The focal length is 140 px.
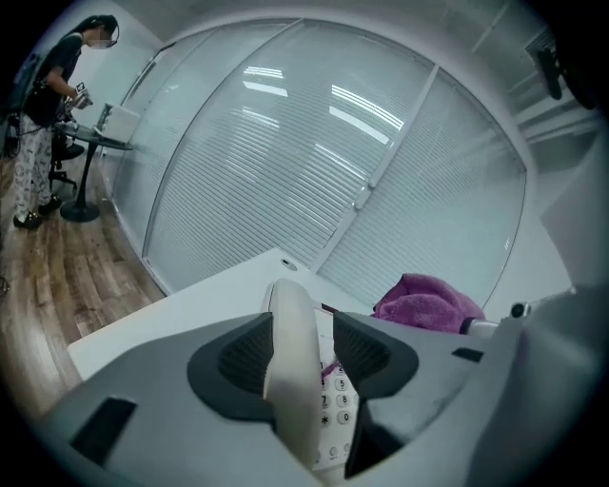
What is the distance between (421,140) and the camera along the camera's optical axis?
0.491 meters

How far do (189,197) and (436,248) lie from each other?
4.261 feet

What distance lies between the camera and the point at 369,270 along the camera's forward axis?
594 mm

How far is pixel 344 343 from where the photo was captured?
0.311 feet

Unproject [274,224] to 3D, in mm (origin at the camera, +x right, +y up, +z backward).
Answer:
(-131, 81, -615)

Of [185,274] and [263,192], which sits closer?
[263,192]

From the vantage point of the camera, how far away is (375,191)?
0.552 m

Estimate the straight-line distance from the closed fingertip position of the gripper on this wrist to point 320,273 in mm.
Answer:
518

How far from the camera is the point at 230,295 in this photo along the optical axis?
22.3cm

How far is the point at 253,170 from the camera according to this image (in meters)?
0.601

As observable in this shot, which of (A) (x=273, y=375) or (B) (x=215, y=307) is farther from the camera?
(B) (x=215, y=307)

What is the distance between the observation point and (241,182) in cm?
61.4

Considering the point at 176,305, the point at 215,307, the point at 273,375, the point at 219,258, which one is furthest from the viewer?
the point at 219,258

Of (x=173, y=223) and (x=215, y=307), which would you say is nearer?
(x=215, y=307)

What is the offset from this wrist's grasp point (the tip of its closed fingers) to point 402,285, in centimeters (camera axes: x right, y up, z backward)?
(10.3, 0.5, -3.1)

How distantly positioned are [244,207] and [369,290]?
686 mm

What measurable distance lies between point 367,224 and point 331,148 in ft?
1.173

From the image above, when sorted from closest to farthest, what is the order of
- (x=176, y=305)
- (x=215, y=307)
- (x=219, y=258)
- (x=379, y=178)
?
(x=176, y=305) → (x=215, y=307) → (x=379, y=178) → (x=219, y=258)

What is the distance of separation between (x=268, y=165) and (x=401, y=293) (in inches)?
26.04

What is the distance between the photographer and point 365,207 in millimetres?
566

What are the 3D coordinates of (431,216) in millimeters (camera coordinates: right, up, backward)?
(580, 120, -530)

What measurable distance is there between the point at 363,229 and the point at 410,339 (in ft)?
1.843

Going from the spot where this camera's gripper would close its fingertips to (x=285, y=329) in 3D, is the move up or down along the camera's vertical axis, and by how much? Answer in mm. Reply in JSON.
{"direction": "down", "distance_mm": 31}

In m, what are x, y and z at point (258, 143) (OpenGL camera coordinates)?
(-0.218, 0.468, -0.583)

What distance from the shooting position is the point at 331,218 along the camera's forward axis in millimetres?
583

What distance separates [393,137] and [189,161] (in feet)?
3.527

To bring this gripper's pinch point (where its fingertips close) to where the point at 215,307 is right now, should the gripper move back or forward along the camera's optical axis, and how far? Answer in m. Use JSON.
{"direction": "forward", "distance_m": 0.071}
